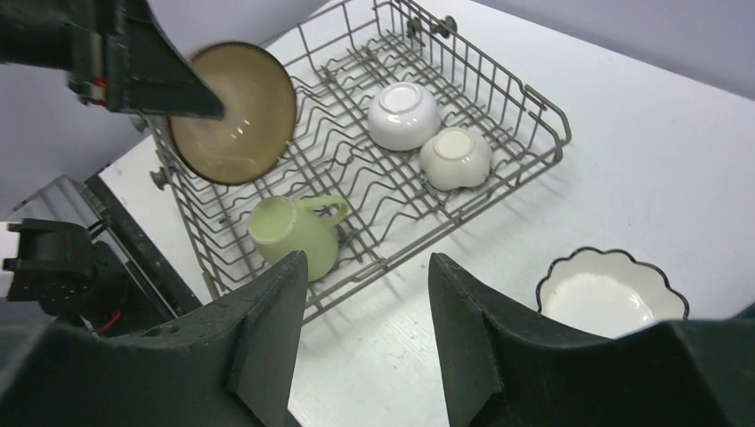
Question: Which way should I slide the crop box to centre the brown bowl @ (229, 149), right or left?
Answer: Left

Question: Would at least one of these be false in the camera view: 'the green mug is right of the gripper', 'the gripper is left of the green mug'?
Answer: Yes

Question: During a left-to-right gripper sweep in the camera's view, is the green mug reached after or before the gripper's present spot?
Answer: Before

